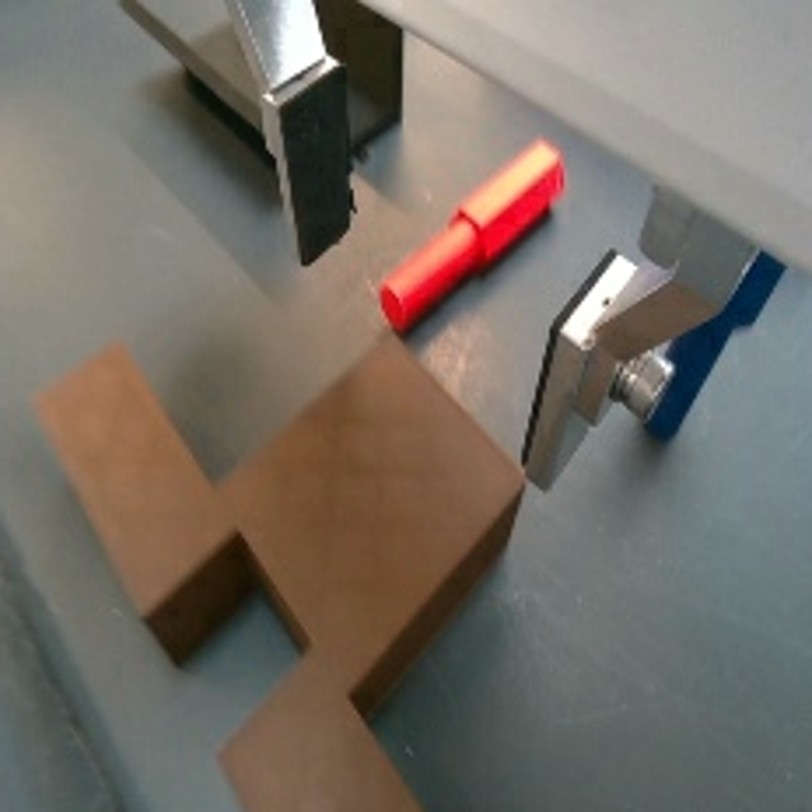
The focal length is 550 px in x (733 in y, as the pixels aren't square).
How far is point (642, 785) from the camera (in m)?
0.153
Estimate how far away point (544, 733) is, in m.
0.159
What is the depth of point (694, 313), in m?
0.096
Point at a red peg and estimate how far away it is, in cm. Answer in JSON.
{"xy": [470, 232], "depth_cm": 22.9}
